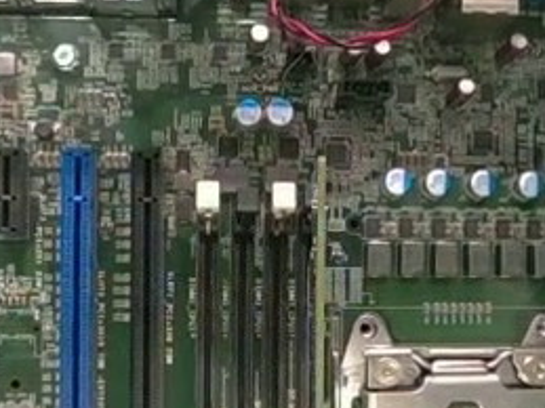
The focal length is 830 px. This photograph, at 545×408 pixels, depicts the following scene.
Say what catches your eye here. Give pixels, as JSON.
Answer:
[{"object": "ram", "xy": [320, 360]}]

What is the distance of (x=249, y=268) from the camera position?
25.4 cm

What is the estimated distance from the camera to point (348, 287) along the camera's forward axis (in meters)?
0.26

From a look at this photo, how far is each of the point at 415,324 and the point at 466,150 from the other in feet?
0.19

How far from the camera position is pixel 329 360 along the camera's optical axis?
25.2 cm

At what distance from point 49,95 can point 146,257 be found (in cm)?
5.9

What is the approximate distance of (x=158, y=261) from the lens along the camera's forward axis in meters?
0.25

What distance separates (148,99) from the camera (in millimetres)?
258

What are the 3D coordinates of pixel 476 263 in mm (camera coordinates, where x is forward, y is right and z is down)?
(255, 63, 19)

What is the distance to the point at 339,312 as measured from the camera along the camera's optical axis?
0.26 m

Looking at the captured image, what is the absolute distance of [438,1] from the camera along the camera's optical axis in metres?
0.25

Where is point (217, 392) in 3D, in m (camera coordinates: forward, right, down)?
(0.250, -0.017, 0.058)

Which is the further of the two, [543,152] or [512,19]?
[543,152]

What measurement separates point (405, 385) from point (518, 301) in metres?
0.05

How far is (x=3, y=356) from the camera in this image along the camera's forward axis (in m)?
0.25
